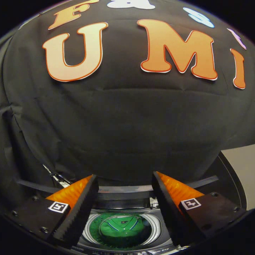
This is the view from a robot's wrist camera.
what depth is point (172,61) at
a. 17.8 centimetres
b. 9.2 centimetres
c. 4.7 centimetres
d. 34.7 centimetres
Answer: d
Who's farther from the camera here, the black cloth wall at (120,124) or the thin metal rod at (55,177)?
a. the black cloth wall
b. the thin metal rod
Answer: b
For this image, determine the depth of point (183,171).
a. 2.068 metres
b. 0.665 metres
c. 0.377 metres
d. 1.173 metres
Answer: b
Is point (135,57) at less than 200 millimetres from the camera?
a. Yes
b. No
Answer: b
